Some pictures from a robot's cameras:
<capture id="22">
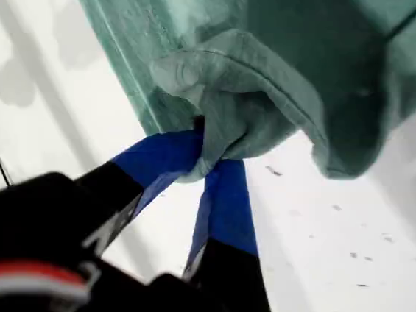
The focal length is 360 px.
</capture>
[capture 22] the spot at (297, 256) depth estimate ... 11.3 inches
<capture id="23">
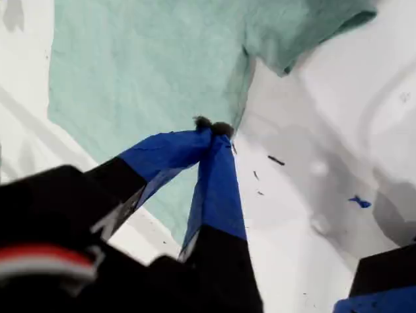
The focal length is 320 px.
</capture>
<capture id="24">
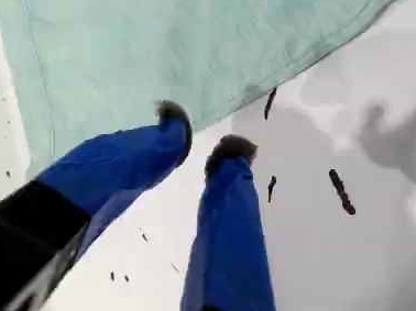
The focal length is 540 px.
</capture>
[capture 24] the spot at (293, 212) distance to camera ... 7.5 inches
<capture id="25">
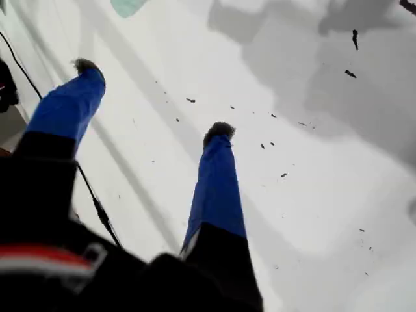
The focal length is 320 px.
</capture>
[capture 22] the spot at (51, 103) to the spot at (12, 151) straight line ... 4.6 inches
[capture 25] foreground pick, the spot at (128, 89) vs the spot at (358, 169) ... the spot at (358, 169)
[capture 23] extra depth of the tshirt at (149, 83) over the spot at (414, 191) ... 3.6 inches
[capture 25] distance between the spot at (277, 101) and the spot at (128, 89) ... 6.6 inches
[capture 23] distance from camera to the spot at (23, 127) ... 19.7 inches
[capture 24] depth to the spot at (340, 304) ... 7.3 inches
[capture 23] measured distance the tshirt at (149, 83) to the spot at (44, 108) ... 8.3 inches
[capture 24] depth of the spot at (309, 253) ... 7.4 inches
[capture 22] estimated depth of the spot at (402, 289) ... 10.1 inches
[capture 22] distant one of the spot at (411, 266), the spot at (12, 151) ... the spot at (12, 151)
